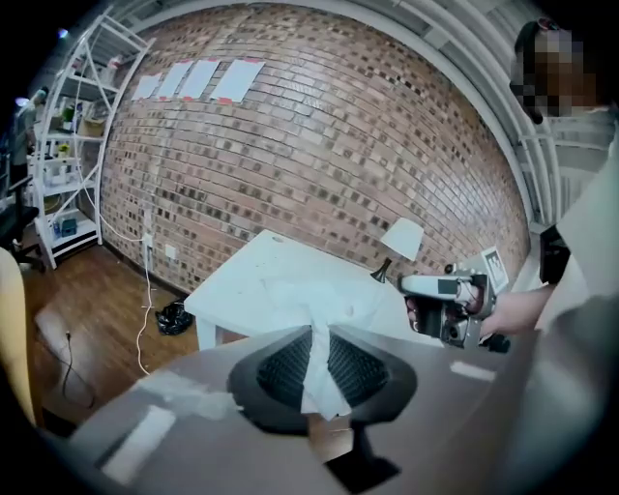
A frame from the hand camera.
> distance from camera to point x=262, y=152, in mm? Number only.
634
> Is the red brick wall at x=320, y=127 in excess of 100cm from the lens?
No
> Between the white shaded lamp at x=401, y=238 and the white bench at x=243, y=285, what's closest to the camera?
white bench
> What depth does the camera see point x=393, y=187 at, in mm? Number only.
728
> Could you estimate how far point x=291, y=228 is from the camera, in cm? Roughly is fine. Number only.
78
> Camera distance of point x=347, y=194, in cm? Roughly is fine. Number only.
74
